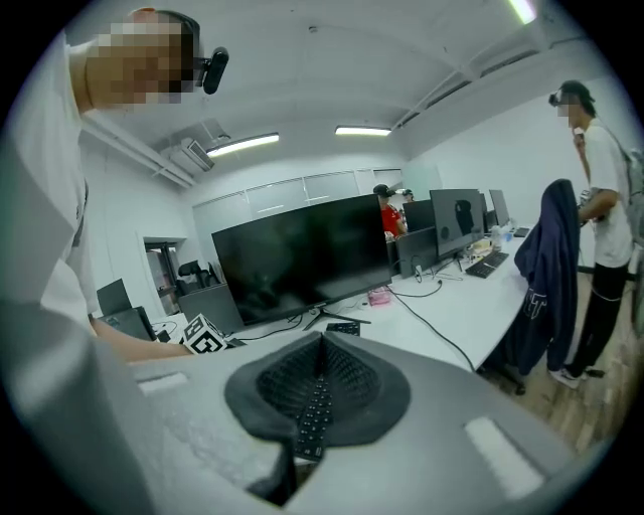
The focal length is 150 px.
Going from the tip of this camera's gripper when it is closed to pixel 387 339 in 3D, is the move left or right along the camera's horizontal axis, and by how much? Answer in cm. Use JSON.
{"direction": "right", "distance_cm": 21.1}

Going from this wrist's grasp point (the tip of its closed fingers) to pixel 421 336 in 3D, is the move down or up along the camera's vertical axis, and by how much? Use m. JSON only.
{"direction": "down", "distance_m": 0.193}

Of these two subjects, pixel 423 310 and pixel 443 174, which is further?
pixel 443 174

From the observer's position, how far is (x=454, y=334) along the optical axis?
33.4 centimetres

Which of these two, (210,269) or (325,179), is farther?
(325,179)

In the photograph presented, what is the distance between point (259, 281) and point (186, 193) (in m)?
3.669

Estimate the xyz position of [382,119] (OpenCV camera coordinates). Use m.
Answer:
(1.553, -3.556, 2.996)

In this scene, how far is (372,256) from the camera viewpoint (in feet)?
1.848

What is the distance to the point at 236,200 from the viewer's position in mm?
2812

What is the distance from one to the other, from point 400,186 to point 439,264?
381.7 centimetres

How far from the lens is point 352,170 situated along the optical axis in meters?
3.328

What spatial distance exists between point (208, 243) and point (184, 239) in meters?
0.594

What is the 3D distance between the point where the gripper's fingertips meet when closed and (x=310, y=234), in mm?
427

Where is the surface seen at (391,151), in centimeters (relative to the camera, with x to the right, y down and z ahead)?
(191.5, -290.9, 352.3)

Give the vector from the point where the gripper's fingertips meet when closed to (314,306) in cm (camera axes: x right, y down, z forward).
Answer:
(-2.6, 13.8, 44.8)

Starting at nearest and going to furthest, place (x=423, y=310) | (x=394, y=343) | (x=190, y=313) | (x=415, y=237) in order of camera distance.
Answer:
(x=394, y=343) → (x=423, y=310) → (x=190, y=313) → (x=415, y=237)

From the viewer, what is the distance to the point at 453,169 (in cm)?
247.5

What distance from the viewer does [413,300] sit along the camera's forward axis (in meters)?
0.593

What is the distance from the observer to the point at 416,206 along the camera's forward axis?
109.8 centimetres

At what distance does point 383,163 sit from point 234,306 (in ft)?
14.505

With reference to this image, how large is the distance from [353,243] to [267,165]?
128.65 inches

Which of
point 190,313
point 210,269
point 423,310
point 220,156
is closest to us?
point 423,310

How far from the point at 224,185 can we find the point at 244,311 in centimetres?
328.4

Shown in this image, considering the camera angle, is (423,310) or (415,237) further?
(415,237)

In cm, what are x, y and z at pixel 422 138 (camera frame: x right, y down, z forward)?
(257.3, -305.8, 293.3)

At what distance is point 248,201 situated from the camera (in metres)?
2.871

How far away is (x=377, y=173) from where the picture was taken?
3.542 m
